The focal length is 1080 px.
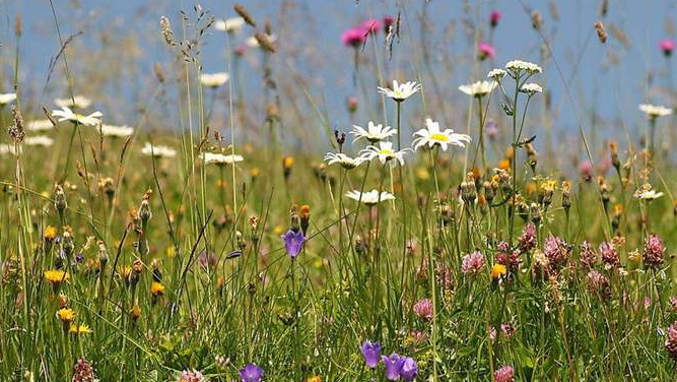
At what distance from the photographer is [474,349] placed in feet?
7.22

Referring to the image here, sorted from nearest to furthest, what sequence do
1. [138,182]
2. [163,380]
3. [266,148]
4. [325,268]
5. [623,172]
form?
[163,380]
[325,268]
[623,172]
[138,182]
[266,148]

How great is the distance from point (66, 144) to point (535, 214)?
501 centimetres

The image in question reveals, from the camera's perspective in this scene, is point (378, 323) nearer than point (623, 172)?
Yes

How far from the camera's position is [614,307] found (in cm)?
246

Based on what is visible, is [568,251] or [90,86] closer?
[568,251]

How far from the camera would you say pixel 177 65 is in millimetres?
3212

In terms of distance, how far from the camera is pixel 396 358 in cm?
189

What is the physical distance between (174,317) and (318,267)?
1.40m

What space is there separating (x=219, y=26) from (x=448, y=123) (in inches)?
53.4

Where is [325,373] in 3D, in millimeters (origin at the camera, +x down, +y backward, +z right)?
(360, -2135, -26)

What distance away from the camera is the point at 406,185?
15.6 feet

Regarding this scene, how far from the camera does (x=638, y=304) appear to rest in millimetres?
2333

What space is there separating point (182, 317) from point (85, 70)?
17.1 ft

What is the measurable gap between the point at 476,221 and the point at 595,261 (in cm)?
30

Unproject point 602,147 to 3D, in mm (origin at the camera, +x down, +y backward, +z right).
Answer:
(-197, -4970, 1205)

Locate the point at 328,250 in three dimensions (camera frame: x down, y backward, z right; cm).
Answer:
(21, -386, -4)

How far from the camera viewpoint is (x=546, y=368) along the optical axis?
7.37 feet

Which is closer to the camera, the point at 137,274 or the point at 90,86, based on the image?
the point at 137,274

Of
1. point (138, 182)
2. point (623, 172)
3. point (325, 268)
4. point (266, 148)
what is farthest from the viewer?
point (266, 148)

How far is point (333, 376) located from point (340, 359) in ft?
0.23

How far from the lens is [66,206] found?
2.19m

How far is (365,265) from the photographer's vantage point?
2.62 metres
